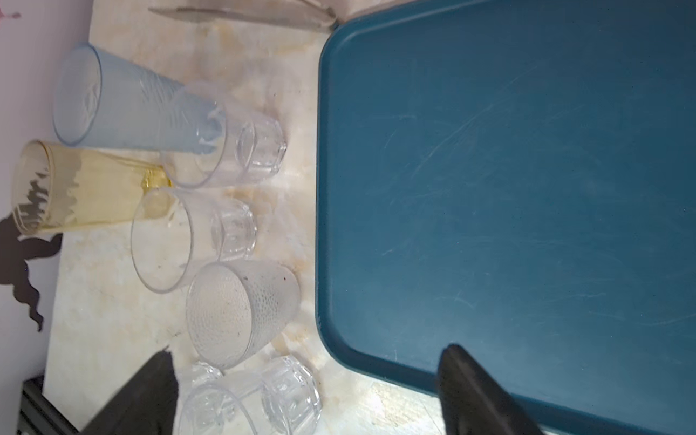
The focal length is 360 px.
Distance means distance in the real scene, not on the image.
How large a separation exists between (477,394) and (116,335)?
51.0 centimetres

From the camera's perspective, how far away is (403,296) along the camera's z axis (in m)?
0.294

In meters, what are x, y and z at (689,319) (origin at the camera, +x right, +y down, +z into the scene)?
(0.182, 0.048, 0.227)

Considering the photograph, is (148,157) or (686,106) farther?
(148,157)

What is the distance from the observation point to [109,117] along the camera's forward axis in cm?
26.3

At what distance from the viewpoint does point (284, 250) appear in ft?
1.139

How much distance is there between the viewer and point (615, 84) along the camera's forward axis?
233mm

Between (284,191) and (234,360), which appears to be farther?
(284,191)

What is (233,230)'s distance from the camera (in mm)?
327

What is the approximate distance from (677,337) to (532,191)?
0.098 m

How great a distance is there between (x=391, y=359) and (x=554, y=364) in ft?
0.349

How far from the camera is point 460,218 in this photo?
27.4 centimetres

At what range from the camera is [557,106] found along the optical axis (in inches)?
9.69

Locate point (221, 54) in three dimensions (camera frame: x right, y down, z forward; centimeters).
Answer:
(-14.6, -17.4, 38.3)

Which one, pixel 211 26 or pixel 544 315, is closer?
pixel 544 315

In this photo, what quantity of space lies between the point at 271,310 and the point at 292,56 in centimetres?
22.2

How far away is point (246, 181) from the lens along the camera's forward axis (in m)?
0.319

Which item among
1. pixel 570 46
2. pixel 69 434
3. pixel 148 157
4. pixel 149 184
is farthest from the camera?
pixel 69 434

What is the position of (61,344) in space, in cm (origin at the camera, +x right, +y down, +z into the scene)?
(-42.5, 17.4, 52.1)

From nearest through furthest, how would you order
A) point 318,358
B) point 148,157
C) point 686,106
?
1. point 686,106
2. point 318,358
3. point 148,157

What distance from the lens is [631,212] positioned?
0.766 ft

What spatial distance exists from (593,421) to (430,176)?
0.540 feet

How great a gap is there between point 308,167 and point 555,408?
9.27 inches
